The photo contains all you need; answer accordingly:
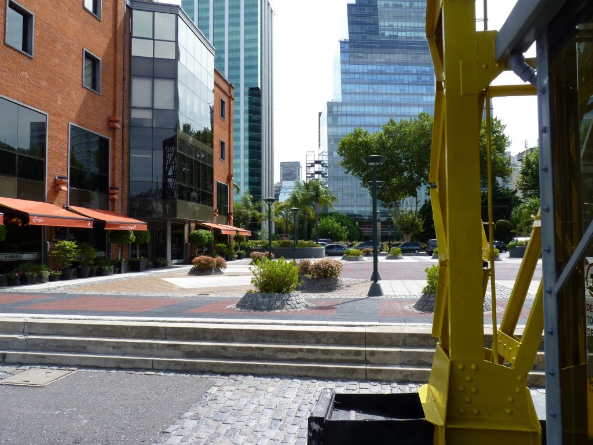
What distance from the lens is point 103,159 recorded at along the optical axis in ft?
75.5

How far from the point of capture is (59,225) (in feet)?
55.4

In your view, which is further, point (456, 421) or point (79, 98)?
point (79, 98)

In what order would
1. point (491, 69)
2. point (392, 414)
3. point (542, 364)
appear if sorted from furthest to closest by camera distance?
1. point (542, 364)
2. point (392, 414)
3. point (491, 69)

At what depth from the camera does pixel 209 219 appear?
31.2 m

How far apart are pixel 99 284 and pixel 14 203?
4.04 meters

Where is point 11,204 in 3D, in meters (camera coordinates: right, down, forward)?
(-9.68, -0.60, 15.73)

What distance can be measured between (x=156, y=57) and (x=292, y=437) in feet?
83.4

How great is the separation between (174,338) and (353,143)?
1833 inches

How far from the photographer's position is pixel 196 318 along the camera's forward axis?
8266 mm

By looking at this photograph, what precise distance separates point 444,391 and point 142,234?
2312 centimetres

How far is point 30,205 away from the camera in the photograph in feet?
55.0

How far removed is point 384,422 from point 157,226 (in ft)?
90.3

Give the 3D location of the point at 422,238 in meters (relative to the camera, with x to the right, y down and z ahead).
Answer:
(18.27, 2.31, 67.12)

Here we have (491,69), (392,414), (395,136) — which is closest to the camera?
(491,69)

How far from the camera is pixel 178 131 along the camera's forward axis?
26141mm

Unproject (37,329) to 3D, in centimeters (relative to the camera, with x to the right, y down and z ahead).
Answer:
(-407, 169, 728)

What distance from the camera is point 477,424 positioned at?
6.96ft

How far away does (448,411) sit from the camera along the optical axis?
7.06ft

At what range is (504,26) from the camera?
1.91 metres

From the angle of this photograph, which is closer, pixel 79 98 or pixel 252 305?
pixel 252 305

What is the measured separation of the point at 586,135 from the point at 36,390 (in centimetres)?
608

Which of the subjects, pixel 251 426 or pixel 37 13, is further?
pixel 37 13
